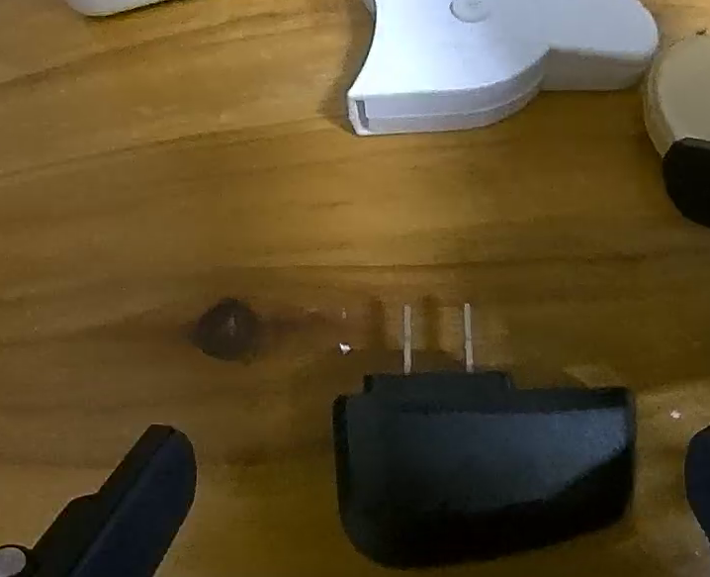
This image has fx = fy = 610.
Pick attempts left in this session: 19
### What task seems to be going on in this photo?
The gripper seems to be lining up to pick up a black plug adapter from a wooden surface.

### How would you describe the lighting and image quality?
Dim, warm lighting and slightly soft focus

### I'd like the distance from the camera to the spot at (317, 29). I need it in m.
0.170 metres

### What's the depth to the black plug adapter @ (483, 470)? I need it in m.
0.106 metres

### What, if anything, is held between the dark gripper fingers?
Nothing appears to be held, as the fingers are open and apart.

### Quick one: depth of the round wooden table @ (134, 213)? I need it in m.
0.159 metres

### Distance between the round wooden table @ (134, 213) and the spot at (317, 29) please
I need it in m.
0.076 metres

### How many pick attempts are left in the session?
19 pick attempts

